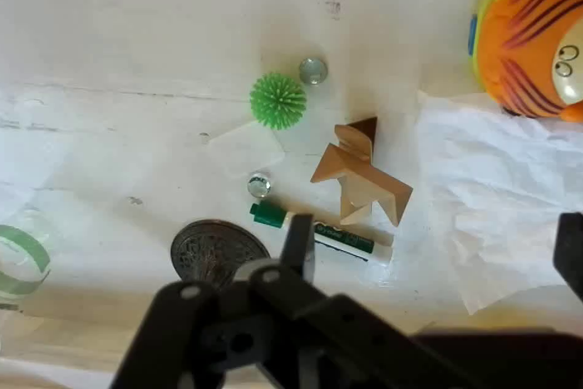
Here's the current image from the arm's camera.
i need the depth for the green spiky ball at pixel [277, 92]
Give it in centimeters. 29.7
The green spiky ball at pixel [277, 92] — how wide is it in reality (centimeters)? 3.7
